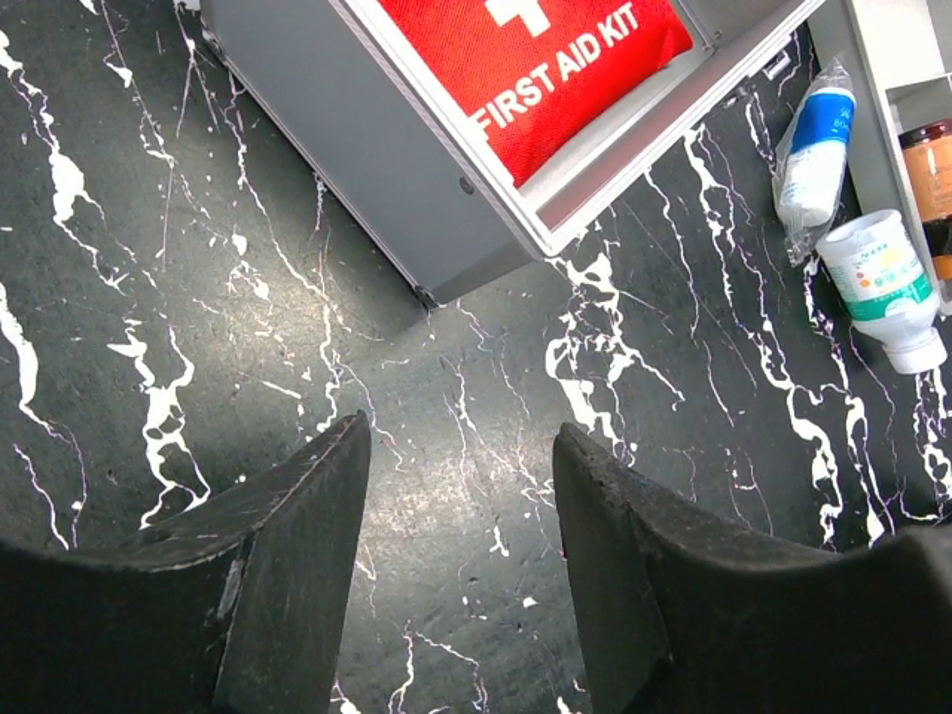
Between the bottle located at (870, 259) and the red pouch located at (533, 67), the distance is 23.6 cm.
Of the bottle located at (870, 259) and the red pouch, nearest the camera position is the red pouch.
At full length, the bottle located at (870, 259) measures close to 10.7 cm.
